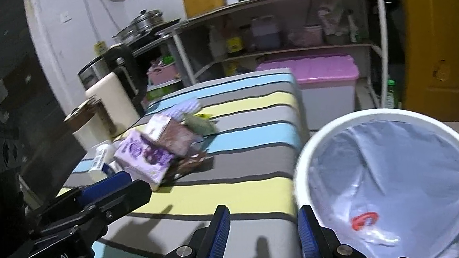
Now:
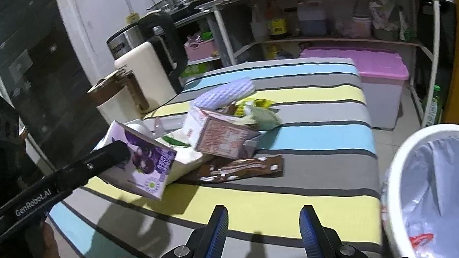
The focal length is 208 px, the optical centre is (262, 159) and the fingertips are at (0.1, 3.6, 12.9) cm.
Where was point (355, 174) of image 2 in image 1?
[271, 162]
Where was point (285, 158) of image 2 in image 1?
[216, 157]
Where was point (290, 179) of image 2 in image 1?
[219, 172]
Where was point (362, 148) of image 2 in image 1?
[280, 141]
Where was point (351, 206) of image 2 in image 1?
[265, 186]
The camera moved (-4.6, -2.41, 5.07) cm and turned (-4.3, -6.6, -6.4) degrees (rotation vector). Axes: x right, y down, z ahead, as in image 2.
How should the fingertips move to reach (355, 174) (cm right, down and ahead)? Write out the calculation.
Match in image 1: (271, 162)
Lens distortion: too large to triangulate
Depth ≈ 16.9 cm
Right of the camera ≈ 8.2 cm
Down from the camera ≈ 1.4 cm
Offset = (right, down, depth) - fingertips = (8.2, 1.4, 16.9) - (0.1, 3.6, 12.9) = (8.1, -2.2, 4.0) cm
If I closed now, would that point be between the fingertips? no
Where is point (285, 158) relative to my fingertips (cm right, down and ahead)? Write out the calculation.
Match in image 1: (216, 157)
Lens distortion: small
Without the rotation = (216, 157) rotated by (4.3, 6.6, 6.4) degrees = (242, 138)
Shift in x = 242 - 285 = -43 px
Pixels from centre = 242 - 262 = -20 px
Depth = (focal length · move right - pixels from centre · move ahead) / shift = (208 · (-4.6) - (-20) · 5.07) / (-43) = (-956.8 - (-101.4)) / (-43) = -855.4 / (-43) = 19.9 cm
Right of the camera = (x - centre x) · depth / focal length = (285 - 262) · 19.9 / 208 = 2.2 cm
Down from the camera = (y - centre y) · depth / focal length = (158 - 159) · 19.9 / 208 = -0.1 cm
Offset = (right, down, depth) - fingertips = (2.2, -0.1, 19.9) - (0.1, 3.6, 12.9) = (2.1, -3.7, 7.0) cm
If I closed now, would that point be between the fingertips? no
